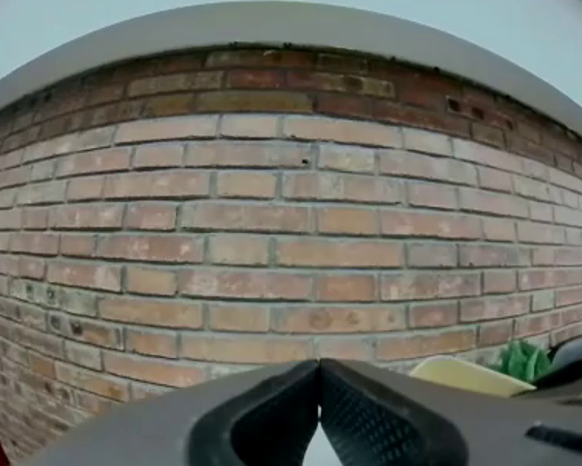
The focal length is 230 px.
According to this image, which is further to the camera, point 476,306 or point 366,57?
point 366,57

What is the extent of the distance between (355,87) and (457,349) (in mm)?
580

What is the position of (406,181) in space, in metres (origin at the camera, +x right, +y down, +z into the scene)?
(0.218, -0.102, 0.408)

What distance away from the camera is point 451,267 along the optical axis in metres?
0.387

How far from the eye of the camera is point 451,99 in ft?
1.402

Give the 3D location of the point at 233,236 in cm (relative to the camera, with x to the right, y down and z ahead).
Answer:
(-9.8, 0.6, 39.8)

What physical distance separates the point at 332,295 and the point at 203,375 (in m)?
0.278

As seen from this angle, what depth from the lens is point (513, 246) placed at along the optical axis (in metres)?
0.392

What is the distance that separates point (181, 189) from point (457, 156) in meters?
0.555

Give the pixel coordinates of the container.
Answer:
[471,374]

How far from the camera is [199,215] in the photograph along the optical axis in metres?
0.403

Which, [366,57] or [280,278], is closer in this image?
[280,278]

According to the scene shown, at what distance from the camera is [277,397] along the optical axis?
0.073 m

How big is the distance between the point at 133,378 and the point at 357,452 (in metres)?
0.494

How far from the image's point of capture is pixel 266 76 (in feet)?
1.416

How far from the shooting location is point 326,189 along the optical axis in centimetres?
40.6

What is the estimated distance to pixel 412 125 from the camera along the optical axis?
1.376 ft
